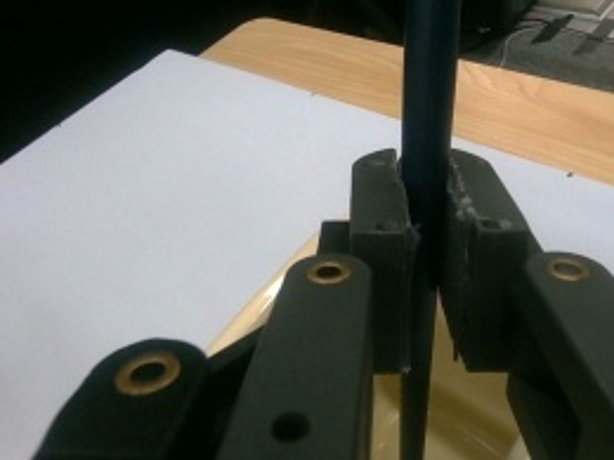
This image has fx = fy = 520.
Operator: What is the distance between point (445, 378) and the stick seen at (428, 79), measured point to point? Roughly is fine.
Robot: approximately 15cm
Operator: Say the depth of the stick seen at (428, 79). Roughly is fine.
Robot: approximately 9cm
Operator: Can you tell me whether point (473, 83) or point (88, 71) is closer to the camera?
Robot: point (473, 83)
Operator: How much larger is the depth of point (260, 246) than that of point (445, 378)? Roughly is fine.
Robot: approximately 10cm
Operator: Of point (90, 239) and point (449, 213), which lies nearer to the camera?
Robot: point (449, 213)
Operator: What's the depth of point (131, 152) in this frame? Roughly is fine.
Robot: approximately 41cm
